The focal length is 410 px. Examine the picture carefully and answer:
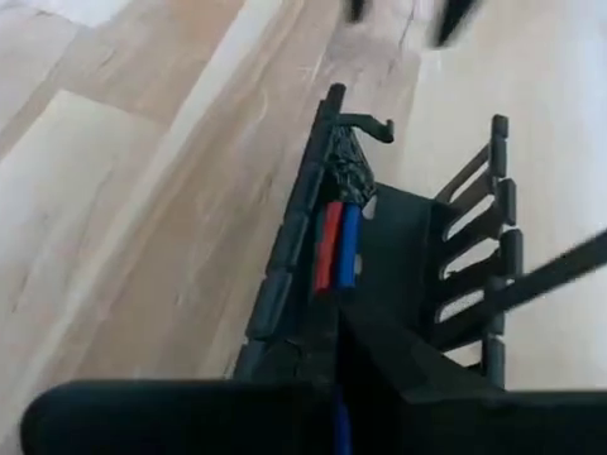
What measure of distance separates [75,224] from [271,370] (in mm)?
91

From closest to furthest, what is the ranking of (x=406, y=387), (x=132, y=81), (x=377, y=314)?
1. (x=406, y=387)
2. (x=377, y=314)
3. (x=132, y=81)

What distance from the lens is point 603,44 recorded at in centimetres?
20.9

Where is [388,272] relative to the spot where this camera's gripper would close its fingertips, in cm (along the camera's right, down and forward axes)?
(1.9, -0.5, 2.3)

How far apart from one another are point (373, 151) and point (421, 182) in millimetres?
21

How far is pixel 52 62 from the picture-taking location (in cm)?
14.8

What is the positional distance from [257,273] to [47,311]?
59 mm

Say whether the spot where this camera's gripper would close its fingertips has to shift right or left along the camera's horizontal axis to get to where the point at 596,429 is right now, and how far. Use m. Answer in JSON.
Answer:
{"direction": "right", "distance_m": 0.018}

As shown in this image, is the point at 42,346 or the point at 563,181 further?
the point at 563,181

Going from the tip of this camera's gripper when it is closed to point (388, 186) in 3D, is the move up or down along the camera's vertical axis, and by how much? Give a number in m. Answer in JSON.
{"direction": "up", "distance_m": 0.034}

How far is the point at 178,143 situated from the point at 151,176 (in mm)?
16

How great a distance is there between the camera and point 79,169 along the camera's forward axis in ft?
0.425

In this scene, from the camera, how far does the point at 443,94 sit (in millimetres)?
173

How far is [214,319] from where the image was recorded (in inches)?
4.56

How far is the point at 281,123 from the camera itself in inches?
6.01

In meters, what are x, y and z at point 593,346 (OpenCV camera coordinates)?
(0.092, 0.038, 0.130)

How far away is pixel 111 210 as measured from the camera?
125mm

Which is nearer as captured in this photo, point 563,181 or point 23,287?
point 23,287

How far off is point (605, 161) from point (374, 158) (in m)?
0.101

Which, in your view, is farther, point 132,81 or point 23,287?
point 132,81

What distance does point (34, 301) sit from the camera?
111 millimetres

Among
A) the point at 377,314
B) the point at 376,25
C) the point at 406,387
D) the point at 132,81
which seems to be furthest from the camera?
the point at 376,25

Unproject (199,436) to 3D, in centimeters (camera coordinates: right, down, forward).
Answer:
(-0.9, 1.9, 3.6)

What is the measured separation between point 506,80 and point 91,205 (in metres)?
0.177

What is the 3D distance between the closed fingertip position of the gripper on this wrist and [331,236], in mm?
20

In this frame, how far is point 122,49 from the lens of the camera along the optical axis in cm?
15.7

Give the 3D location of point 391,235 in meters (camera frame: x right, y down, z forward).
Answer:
(0.030, 0.003, 0.139)
